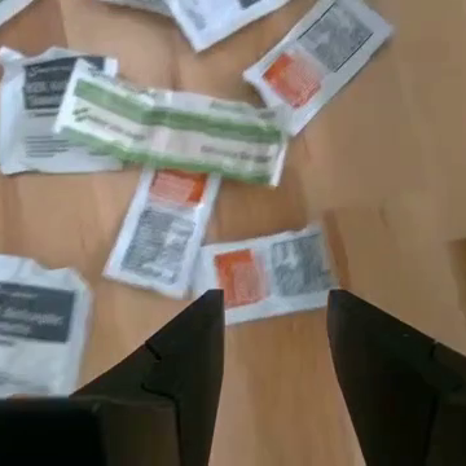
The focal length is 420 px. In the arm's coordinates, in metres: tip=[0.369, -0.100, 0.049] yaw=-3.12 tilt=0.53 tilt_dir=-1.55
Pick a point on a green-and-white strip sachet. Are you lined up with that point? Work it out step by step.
Green-and-white strip sachet: pixel (187, 131)
Going straight down, the gripper lands at: (269, 305)
Error right in the image ≈ -0.033 m
Error up in the image ≈ 0.069 m
Image right, in the arm's axes = (cos(yaw), sin(yaw)) = (cos(-3.12), sin(-3.12)) = (-1.000, -0.022)
Image up, in the arm's axes = (-sin(yaw), cos(yaw)) = (0.022, -1.000)
Move = error right × image right + error up × image up = -0.033 × (-1.000, -0.022) + 0.069 × (0.022, -1.000) = (0.035, -0.068) m
Goal = tip + move = (0.369, -0.100) + (0.035, -0.068) = (0.404, -0.168) m
Distance to move = √(0.035² + (-0.068)²) = 0.076 m
Lined up (within 0.02 m)? 0.076 ≥ 0.02, so no
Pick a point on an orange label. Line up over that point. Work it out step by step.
Orange label: pixel (238, 269)
Going straight down, the gripper lands at: (269, 305)
Error right in the image ≈ -0.012 m
Error up in the image ≈ 0.013 m
Image right, in the arm's axes = (cos(yaw), sin(yaw)) = (cos(-3.12), sin(-3.12)) = (-1.000, -0.022)
Image up, in the arm's axes = (-sin(yaw), cos(yaw)) = (0.022, -1.000)
Move = error right × image right + error up × image up = -0.012 × (-1.000, -0.022) + 0.013 × (0.022, -1.000) = (0.012, -0.013) m
Goal = tip + move = (0.369, -0.100) + (0.012, -0.013) = (0.381, -0.113) m
Distance to move = √(0.012² + (-0.013)²) = 0.018 m
Lined up to begin with (within 0.02 m)? 0.018 < 0.02, so yes
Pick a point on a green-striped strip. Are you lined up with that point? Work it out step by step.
Green-striped strip: pixel (221, 128)
Going straight down, the gripper lands at: (269, 305)
Error right in the image ≈ -0.019 m
Error up in the image ≈ 0.069 m
Image right, in the arm's axes = (cos(yaw), sin(yaw)) = (cos(-3.12), sin(-3.12)) = (-1.000, -0.022)
Image up, in the arm's axes = (-sin(yaw), cos(yaw)) = (0.022, -1.000)
Move = error right × image right + error up × image up = -0.019 × (-1.000, -0.022) + 0.069 × (0.022, -1.000) = (0.021, -0.069) m
Goal = tip + move = (0.369, -0.100) + (0.021, -0.069) = (0.390, -0.169) m
Distance to move = √(0.021² + (-0.069)²) = 0.072 m
Lined up (within 0.02 m)? 0.072 ≥ 0.02, so no
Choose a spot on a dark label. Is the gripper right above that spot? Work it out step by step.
Dark label: pixel (25, 311)
Going straight down, the gripper lands at: (269, 305)
Error right in the image ≈ -0.093 m
Error up in the image ≈ -0.003 m
Image right, in the arm's axes = (cos(yaw), sin(yaw)) = (cos(-3.12), sin(-3.12)) = (-1.000, -0.022)
Image up, in the arm's axes = (-sin(yaw), cos(yaw)) = (0.022, -1.000)
Move = error right × image right + error up × image up = -0.093 × (-1.000, -0.022) + (-0.003) × (0.022, -1.000) = (0.093, 0.005) m
Goal = tip + move = (0.369, -0.100) + (0.093, 0.005) = (0.462, -0.095) m
Distance to move = √(0.093² + 0.005²) = 0.093 m
Lined up (within 0.02 m)? 0.093 ≥ 0.02, so no
